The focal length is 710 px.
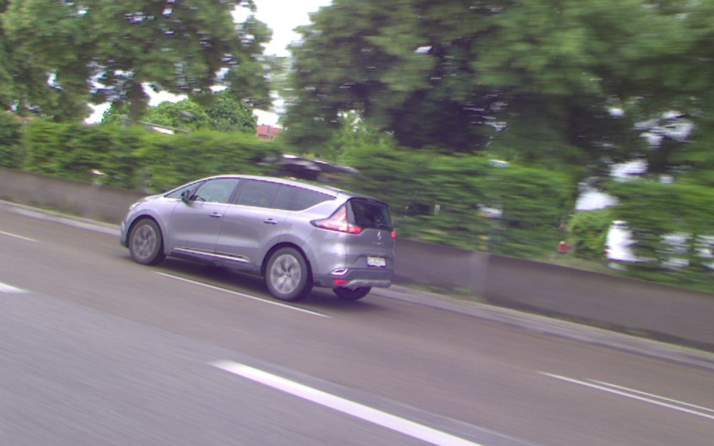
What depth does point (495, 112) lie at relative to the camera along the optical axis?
1796cm

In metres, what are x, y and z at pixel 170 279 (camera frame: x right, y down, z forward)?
(-2.69, 0.78, 10.27)

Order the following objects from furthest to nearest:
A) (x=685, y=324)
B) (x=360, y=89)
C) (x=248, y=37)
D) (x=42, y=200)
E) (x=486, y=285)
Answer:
(x=248, y=37) → (x=42, y=200) → (x=360, y=89) → (x=486, y=285) → (x=685, y=324)

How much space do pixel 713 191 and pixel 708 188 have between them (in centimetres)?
10

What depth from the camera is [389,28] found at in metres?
15.0

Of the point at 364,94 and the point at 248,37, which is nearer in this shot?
the point at 364,94

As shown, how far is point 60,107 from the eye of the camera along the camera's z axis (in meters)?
28.4

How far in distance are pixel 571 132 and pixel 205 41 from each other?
11.7 m

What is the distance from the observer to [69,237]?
14.1 meters

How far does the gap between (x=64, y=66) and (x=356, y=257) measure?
554 inches

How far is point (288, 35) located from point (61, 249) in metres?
6.73

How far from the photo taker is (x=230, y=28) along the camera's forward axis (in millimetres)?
20129

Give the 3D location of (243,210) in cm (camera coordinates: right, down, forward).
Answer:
(-168, -18, 1045)

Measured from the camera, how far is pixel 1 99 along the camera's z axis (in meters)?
24.8

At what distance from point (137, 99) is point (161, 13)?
263 centimetres

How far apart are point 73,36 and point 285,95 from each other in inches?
264

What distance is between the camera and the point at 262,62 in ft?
73.0

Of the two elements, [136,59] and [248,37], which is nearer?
[136,59]

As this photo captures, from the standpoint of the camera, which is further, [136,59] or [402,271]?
[136,59]

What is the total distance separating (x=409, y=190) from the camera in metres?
13.6

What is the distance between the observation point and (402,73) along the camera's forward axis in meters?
14.1

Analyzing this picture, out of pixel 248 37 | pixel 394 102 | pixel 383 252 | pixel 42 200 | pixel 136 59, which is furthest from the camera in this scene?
pixel 248 37

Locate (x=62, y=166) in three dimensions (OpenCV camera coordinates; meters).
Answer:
(-7.95, -1.48, 19.16)
